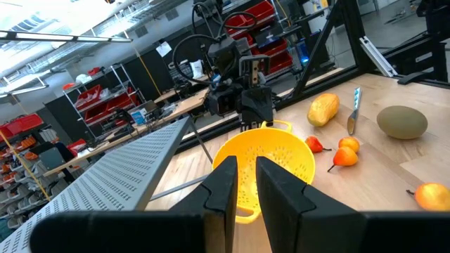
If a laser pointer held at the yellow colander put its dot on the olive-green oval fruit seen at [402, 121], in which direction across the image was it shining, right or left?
right
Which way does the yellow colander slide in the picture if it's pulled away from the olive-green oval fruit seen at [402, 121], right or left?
left
